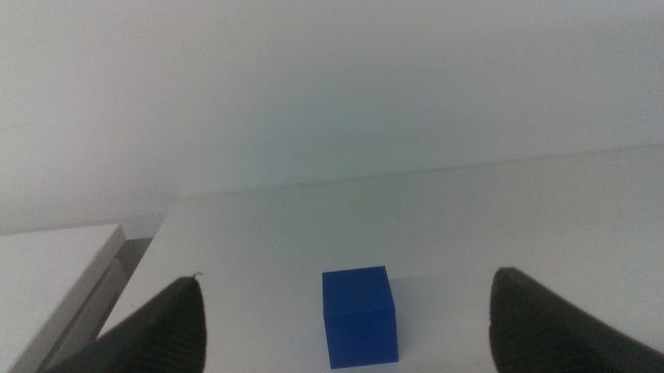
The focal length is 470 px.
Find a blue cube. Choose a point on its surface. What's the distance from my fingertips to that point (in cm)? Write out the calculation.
Where the fingertips would meet: pixel (351, 301), depth: about 11.9 cm
Blue cube: pixel (358, 302), depth: about 32.6 cm
Forward = object depth - fingertip depth = 32.6 - 11.9 = 20.7 cm
Right of the fingertips: about 1.1 cm
Down from the fingertips: about 5.0 cm
Total distance = sqrt(forward^2 + right^2 + down^2) = sqrt(20.7^2 + 1.1^2 + 5.0^2) = 21.3 cm
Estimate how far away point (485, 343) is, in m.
0.352
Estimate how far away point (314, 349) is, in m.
0.367
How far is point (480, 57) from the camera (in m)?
0.585
